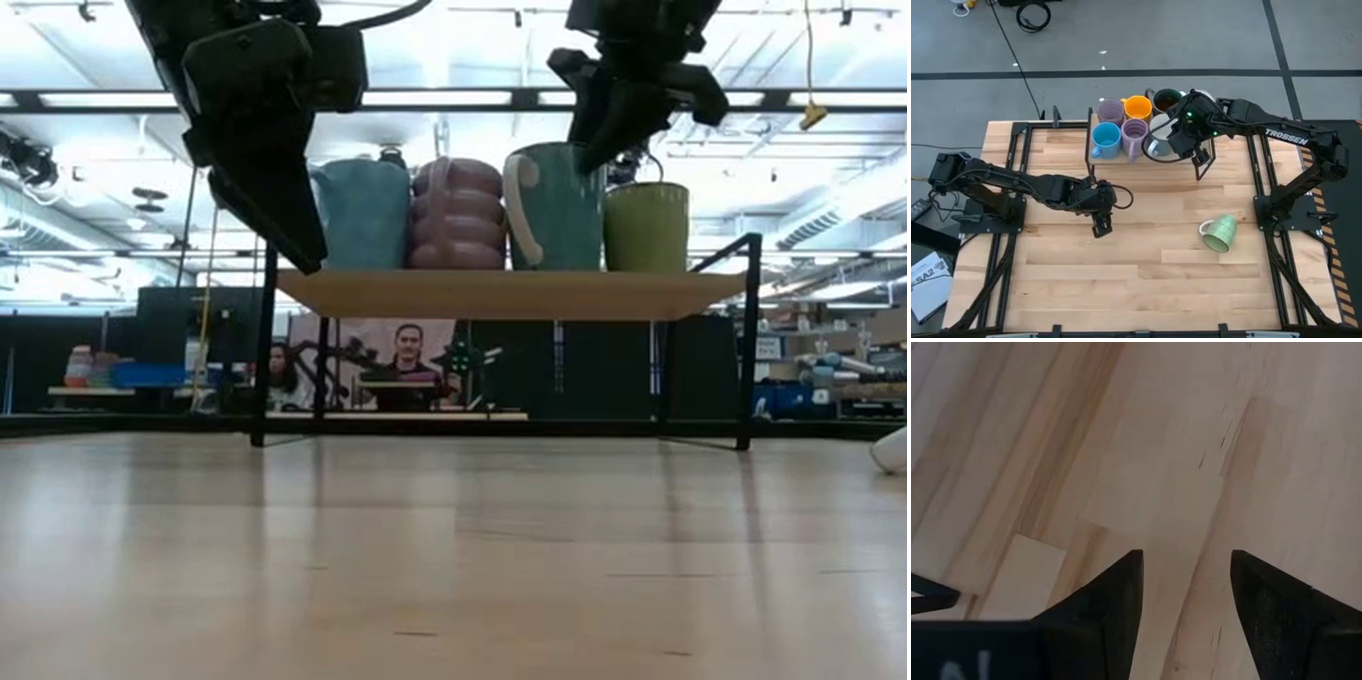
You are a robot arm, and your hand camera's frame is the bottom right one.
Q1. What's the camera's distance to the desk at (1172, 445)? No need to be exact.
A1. Around 24 centimeters.

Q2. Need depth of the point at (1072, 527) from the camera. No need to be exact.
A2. Around 23 centimeters.

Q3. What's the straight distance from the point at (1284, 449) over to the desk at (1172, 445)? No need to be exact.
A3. Around 9 centimeters.

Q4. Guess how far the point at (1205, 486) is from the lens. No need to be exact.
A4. Around 23 centimeters.

